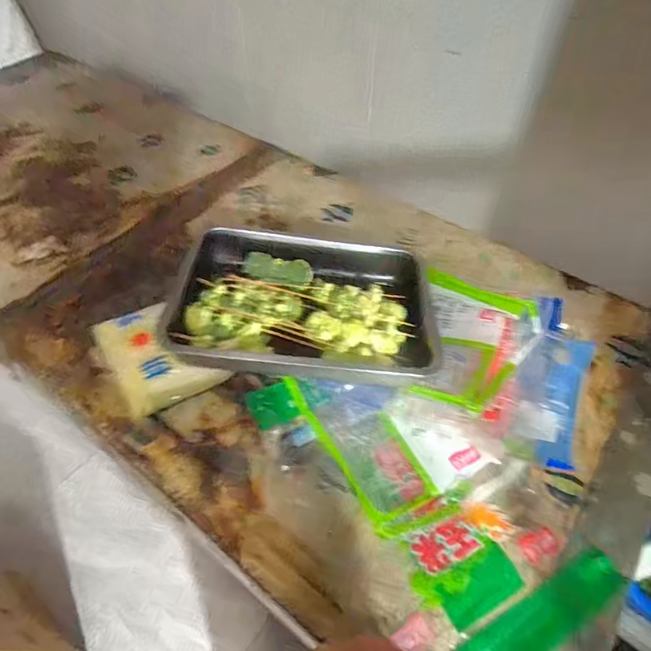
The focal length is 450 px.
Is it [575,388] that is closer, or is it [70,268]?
[575,388]

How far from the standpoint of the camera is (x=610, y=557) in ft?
1.837

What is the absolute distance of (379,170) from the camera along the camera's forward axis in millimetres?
1193

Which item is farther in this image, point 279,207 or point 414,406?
point 279,207

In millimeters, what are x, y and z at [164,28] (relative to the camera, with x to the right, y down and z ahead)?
(-470, -869, 1308)

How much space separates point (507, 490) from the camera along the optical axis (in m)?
0.605

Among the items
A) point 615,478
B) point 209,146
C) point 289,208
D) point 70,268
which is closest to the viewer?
point 615,478

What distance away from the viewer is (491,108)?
42.05 inches

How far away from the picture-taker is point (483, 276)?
2.792ft

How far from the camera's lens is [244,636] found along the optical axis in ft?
4.217

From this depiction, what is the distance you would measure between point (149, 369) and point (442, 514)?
44.5 centimetres

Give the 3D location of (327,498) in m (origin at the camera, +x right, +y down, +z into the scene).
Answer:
(0.003, 0.231, 0.599)

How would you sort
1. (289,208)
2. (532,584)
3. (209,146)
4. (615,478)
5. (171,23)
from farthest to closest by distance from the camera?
(171,23), (209,146), (289,208), (615,478), (532,584)

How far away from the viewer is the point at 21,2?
5.377 feet

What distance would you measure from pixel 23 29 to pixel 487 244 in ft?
6.122

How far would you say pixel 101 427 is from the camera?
0.727 meters

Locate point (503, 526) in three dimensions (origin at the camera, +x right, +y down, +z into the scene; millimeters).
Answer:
(232, 262, 583)

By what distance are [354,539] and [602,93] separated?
1104 mm

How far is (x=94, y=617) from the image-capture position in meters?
1.282

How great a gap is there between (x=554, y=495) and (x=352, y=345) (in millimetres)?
344

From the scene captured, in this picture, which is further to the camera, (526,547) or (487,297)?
(487,297)

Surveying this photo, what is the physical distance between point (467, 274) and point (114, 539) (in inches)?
54.63

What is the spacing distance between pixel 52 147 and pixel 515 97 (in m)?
1.248
